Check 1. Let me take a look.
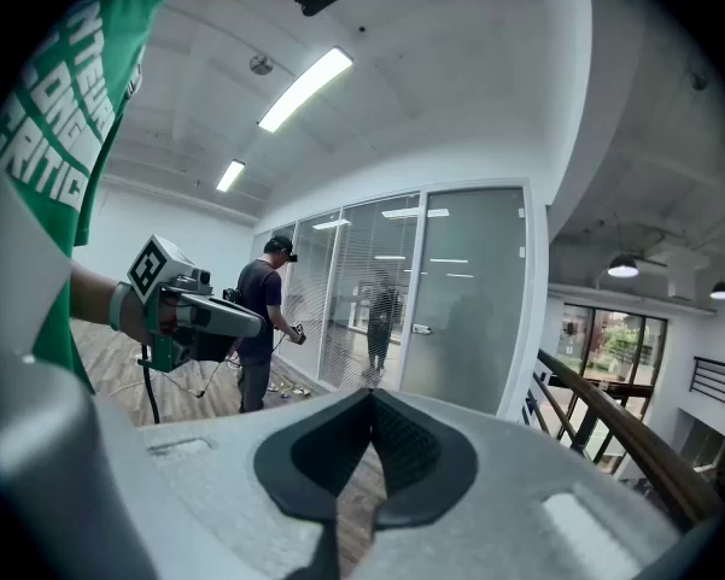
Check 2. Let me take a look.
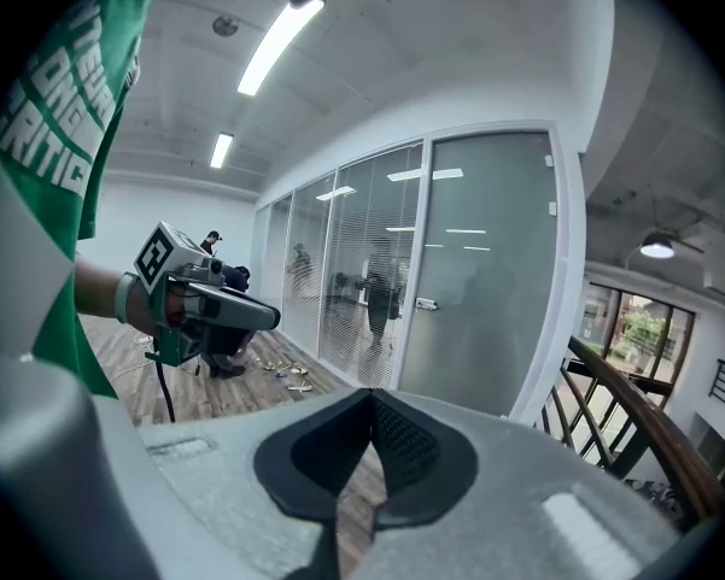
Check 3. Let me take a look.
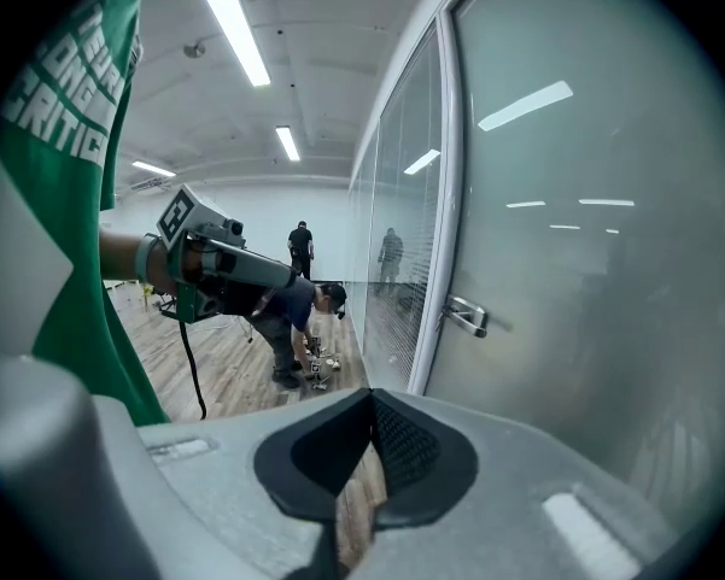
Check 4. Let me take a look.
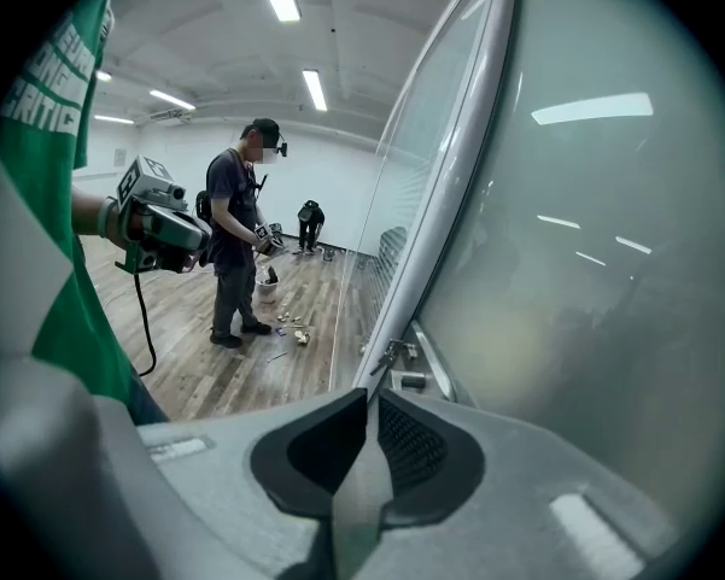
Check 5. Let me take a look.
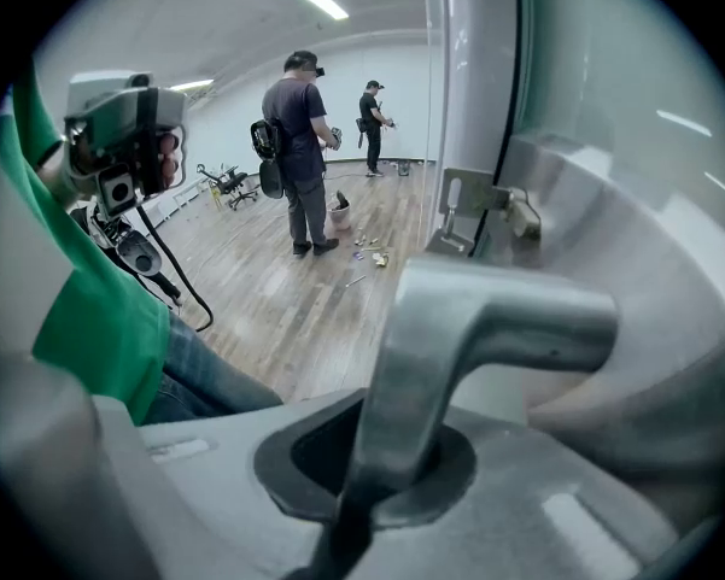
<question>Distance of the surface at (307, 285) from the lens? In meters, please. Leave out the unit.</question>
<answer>1.46</answer>
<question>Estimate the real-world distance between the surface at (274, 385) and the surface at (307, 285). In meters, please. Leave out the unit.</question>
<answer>0.79</answer>
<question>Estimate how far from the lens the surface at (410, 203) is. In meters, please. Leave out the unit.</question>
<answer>2.26</answer>
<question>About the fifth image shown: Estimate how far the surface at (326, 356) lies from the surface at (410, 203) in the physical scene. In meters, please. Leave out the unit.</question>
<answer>2.15</answer>
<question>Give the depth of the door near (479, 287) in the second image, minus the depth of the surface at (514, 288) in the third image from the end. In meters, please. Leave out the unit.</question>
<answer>0.72</answer>
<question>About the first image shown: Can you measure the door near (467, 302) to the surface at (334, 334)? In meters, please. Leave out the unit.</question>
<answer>1.48</answer>
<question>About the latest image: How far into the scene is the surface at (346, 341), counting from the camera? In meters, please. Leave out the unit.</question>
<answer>1.11</answer>
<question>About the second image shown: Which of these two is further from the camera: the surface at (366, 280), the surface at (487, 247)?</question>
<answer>surface at (366, 280)</answer>
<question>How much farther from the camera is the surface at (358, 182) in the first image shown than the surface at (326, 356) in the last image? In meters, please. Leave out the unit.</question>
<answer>1.10</answer>
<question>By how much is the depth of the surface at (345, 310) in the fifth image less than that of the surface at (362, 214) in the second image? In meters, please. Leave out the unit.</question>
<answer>0.41</answer>
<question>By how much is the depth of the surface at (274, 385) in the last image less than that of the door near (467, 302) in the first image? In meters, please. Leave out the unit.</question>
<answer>0.37</answer>
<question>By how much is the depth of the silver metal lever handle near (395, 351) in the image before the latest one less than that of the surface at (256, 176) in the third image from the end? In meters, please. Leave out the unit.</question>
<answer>3.19</answer>
